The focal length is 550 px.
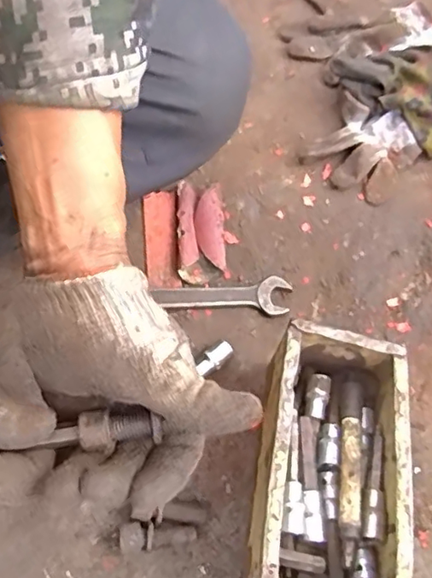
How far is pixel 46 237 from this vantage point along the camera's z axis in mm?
304

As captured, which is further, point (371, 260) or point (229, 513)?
point (371, 260)

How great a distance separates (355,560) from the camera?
1.351ft

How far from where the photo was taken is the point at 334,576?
0.41m

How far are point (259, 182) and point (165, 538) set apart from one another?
1.268 feet

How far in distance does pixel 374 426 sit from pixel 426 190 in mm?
299

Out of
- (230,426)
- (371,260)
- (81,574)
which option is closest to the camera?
(230,426)

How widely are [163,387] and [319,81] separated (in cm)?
52.9

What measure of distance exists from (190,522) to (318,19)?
0.63 m

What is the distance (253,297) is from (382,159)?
0.23m

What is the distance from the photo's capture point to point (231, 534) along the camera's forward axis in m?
0.44

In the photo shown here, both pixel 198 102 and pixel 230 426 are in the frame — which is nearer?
pixel 230 426

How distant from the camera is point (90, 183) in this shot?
0.31 meters

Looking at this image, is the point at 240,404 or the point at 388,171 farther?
the point at 388,171

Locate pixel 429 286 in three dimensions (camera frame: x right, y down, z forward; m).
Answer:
(0.218, -0.001, 0.585)

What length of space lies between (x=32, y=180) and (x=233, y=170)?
0.35m

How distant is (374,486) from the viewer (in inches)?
17.11

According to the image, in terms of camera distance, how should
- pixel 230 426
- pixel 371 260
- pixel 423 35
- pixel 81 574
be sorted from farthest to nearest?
pixel 423 35
pixel 371 260
pixel 81 574
pixel 230 426

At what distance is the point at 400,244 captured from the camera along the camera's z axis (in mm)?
607

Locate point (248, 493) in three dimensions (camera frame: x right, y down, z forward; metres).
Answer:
(0.028, 0.177, 0.465)

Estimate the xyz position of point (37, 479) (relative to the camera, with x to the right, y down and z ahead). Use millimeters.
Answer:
(-103, 109, 303)

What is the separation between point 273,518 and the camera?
372 millimetres

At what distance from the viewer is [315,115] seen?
2.204 ft
